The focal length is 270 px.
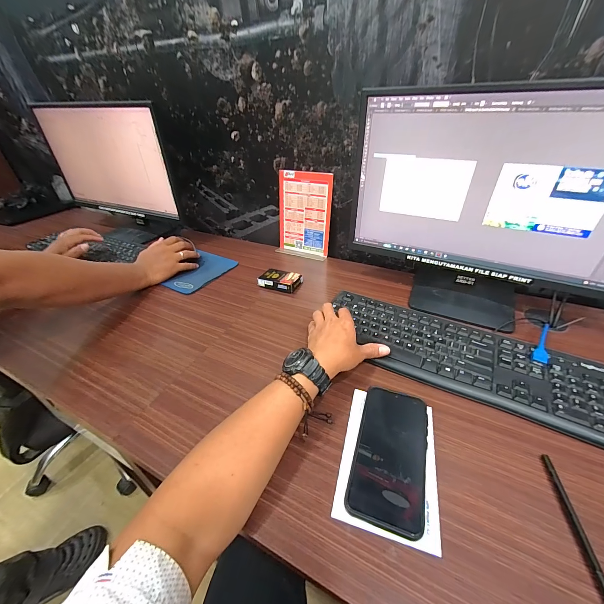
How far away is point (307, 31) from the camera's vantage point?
540 millimetres

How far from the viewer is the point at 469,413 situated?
0.371 metres

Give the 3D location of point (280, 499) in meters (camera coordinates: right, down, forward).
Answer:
(-0.023, 0.219, 0.303)

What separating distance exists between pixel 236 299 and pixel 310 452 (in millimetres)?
359

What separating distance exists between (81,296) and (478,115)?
2.401 feet

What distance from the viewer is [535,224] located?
17.63 inches

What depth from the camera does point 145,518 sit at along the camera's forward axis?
0.241 meters

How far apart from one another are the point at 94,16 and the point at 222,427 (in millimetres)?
1111

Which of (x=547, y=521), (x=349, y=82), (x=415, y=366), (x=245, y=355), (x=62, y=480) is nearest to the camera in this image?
(x=547, y=521)

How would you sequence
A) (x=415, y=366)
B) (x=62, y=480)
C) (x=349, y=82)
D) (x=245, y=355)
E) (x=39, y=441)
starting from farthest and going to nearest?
1. (x=62, y=480)
2. (x=39, y=441)
3. (x=349, y=82)
4. (x=245, y=355)
5. (x=415, y=366)

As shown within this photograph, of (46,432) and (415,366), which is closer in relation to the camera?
(415,366)

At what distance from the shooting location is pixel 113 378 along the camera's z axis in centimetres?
44.2

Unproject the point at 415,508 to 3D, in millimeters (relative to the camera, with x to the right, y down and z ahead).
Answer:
(117, 213, 282)

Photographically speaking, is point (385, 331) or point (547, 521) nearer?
point (547, 521)

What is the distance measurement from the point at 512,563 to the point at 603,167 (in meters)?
0.501

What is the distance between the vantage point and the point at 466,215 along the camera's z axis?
19.19 inches

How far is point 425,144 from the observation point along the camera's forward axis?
463 mm

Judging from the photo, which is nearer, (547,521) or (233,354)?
(547,521)

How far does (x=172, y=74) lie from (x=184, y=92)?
5.2 centimetres

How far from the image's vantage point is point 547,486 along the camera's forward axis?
0.307 meters

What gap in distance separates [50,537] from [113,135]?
127.6 centimetres

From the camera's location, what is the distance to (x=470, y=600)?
24.0 centimetres

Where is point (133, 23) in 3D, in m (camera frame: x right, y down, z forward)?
(-0.428, -0.709, 0.697)
